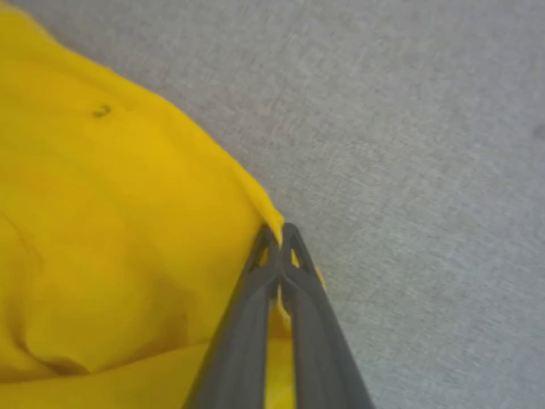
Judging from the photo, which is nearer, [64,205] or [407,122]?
[64,205]

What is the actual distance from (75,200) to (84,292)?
0.03 metres

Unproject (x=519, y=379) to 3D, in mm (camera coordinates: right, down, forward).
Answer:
(127, 90, 139)

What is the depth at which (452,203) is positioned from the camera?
127 millimetres

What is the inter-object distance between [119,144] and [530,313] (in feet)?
0.67

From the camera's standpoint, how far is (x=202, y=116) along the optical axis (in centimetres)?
10.9

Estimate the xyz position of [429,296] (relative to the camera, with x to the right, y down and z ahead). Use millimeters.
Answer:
(71, 42, 127)

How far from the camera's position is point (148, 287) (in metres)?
0.11

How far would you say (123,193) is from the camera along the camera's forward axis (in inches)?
4.05

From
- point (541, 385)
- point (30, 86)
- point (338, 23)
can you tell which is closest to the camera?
point (30, 86)

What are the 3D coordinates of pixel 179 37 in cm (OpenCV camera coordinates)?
(-3.6, -6.5, 10.7)

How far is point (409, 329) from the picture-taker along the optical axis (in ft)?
0.41

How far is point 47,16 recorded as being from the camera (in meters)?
0.10

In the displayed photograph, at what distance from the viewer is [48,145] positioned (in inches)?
3.82

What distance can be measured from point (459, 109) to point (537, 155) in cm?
5.0

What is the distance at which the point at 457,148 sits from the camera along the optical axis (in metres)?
0.13

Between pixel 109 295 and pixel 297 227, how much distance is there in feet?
0.25

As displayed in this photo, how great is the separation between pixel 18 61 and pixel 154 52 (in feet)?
0.15

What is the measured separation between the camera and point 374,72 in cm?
12.1

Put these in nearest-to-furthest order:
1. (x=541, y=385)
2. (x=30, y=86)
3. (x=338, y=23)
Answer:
(x=30, y=86) → (x=338, y=23) → (x=541, y=385)

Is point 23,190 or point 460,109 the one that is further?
point 460,109

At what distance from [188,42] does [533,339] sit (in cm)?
21.5
